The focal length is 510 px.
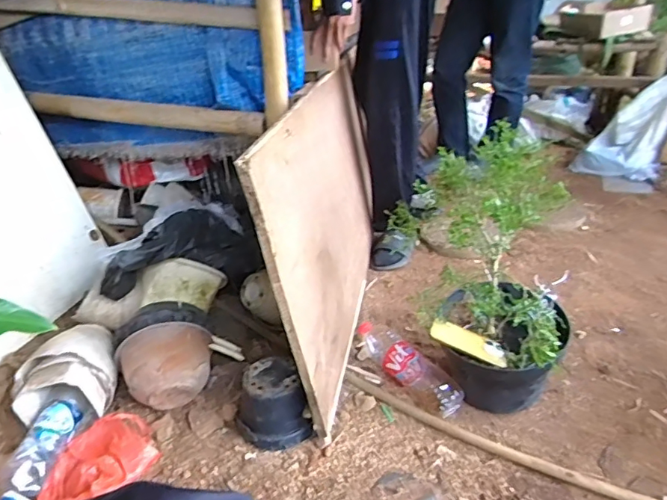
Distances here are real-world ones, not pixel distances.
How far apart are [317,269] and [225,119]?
52.8 centimetres

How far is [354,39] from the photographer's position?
5.926ft

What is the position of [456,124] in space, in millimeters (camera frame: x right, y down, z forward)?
(558, -570, 2290)

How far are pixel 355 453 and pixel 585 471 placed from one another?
1.467 feet

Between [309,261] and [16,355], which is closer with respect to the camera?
[309,261]

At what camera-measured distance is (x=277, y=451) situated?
3.445 ft

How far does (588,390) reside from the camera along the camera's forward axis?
1148mm

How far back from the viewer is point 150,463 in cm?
105.3

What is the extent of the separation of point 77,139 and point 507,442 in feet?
5.066

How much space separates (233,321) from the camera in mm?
1406

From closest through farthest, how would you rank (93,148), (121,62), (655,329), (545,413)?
(545,413) < (655,329) < (121,62) < (93,148)

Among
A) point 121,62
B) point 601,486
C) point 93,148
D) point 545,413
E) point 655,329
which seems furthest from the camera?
point 93,148

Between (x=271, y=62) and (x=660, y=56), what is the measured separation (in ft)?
6.788

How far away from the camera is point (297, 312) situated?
3.080 feet

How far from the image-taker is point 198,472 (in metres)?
1.036

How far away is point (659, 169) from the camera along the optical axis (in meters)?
2.361

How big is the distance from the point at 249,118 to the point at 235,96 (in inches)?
3.19

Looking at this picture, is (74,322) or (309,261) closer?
(309,261)

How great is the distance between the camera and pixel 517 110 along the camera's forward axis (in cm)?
212.0

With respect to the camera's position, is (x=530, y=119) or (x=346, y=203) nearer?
(x=346, y=203)

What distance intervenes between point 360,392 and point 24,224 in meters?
1.052

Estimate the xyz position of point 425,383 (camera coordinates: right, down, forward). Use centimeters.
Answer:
(20.9, 30.4, 115.4)

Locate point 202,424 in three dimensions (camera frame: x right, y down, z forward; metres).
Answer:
(-0.294, 0.393, 1.135)
